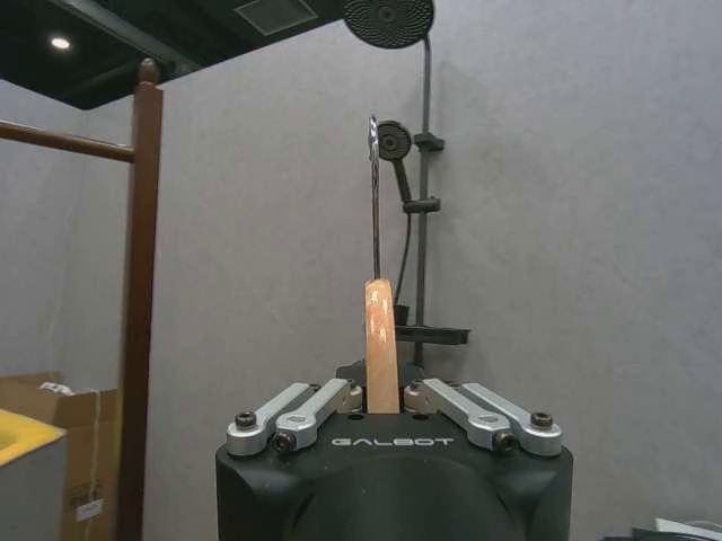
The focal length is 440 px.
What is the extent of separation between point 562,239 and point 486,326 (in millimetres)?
303

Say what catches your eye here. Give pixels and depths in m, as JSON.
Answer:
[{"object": "knobbed post", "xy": [139, 283], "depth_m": 0.594}]

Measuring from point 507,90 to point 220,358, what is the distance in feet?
4.356

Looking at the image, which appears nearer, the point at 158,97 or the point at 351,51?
the point at 158,97

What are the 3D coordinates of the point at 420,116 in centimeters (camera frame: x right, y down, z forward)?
(19.7, -48.7, 136.3)

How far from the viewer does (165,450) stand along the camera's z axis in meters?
1.801

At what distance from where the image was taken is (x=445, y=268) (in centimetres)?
129.1

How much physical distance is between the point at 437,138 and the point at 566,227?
459mm

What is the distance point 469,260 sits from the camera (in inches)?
49.56

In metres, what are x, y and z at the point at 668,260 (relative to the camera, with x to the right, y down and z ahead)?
(0.739, -0.031, 1.040)

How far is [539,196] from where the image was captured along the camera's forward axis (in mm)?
1185

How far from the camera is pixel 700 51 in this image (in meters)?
1.043

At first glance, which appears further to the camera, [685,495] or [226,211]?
[226,211]

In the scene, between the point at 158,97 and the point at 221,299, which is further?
the point at 221,299

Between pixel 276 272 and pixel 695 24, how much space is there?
1.341 metres

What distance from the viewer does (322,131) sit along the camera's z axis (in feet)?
5.021

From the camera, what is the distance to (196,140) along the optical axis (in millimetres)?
1833

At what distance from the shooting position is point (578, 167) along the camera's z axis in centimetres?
114.5
